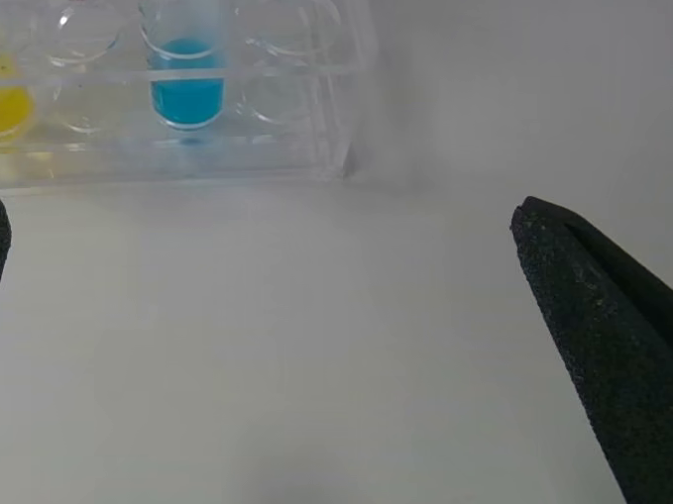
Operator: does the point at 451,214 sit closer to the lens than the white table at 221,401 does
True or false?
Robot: False
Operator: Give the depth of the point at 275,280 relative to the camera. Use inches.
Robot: 10.2in, roughly.
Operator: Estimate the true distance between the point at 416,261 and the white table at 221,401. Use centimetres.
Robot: roughly 10.0cm
